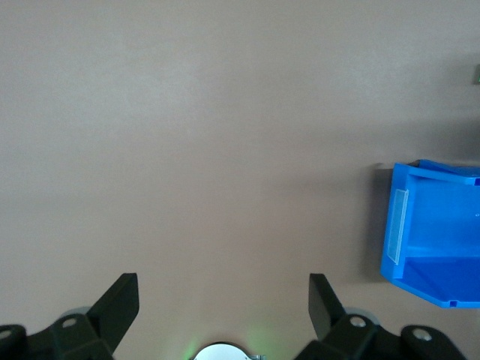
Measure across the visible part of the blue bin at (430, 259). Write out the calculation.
Physical size ≈ 26.5 cm
Opposite edges: (430, 161), (430, 301)
Size in the image = 301 − 161 = 140 px
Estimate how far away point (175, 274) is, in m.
0.662
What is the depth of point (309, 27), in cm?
52.8
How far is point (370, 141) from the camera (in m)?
0.576
